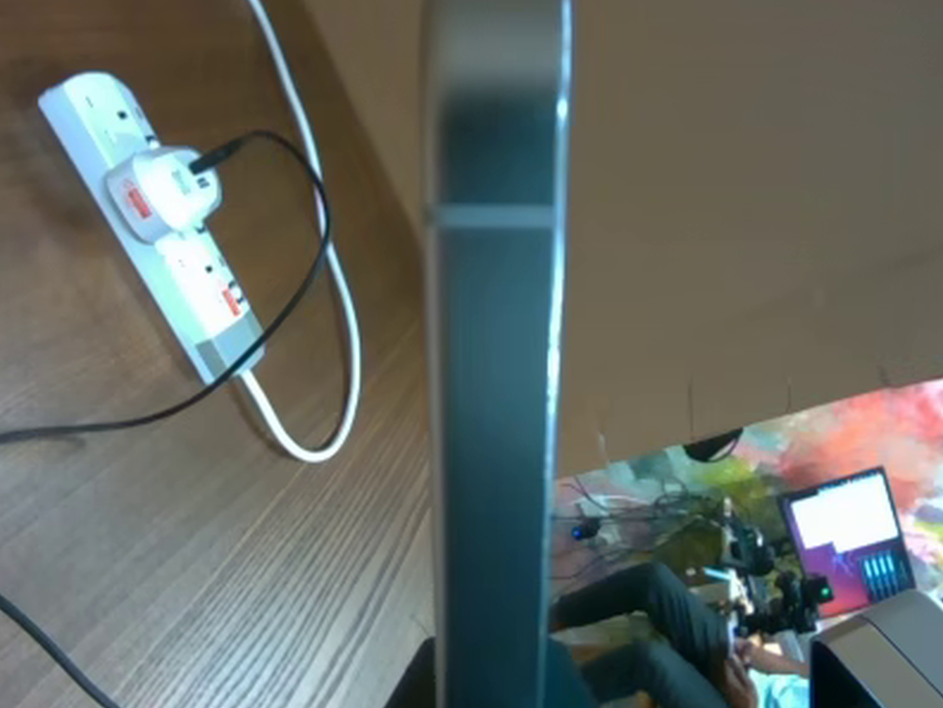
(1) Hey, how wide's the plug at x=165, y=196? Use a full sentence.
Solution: The real width of the plug at x=165, y=196 is roughly 58 mm.
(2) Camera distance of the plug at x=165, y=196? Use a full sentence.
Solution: Looking through the camera, the plug at x=165, y=196 is about 455 mm away.
